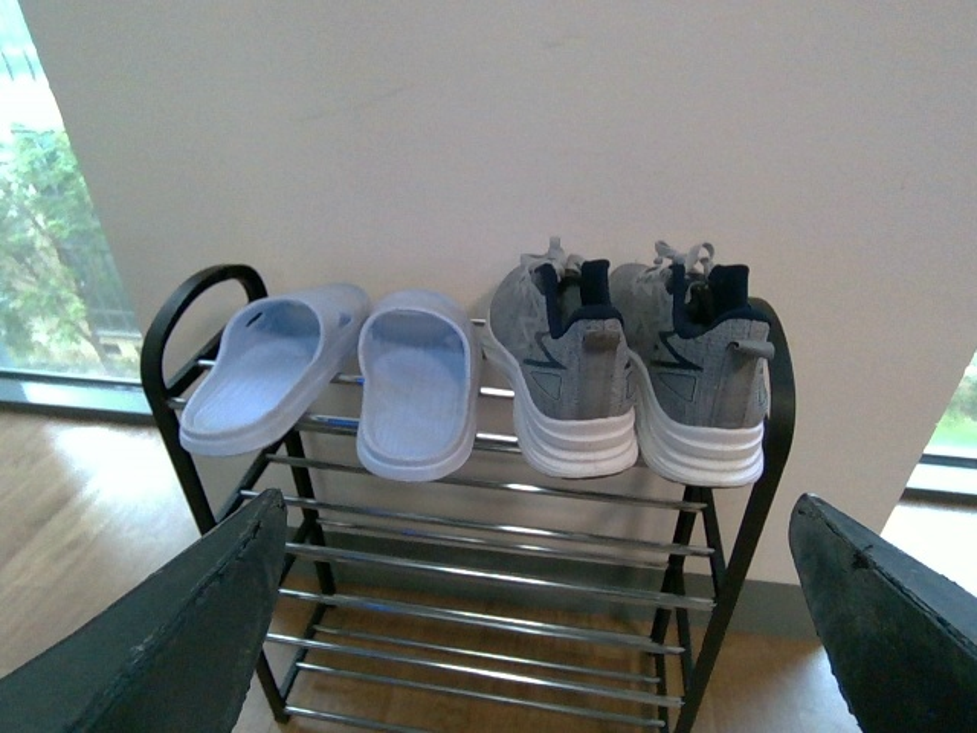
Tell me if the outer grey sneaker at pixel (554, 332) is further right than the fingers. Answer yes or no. Yes.
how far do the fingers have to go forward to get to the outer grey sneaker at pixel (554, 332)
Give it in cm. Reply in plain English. Counting only the direction the gripper points, the outer grey sneaker at pixel (554, 332) is ahead of the jaw tips by 26.3 cm.
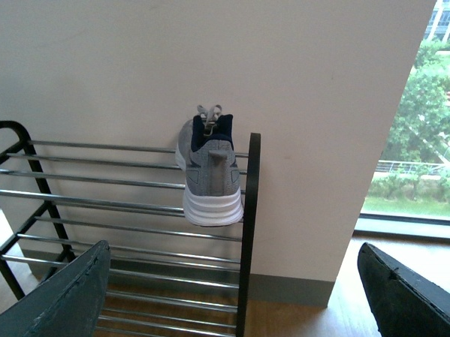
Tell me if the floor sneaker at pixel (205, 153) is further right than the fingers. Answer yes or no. No.
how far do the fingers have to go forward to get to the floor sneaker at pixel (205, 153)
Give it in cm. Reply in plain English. Counting only the direction the gripper points, the floor sneaker at pixel (205, 153) is ahead of the jaw tips by 24.2 cm.
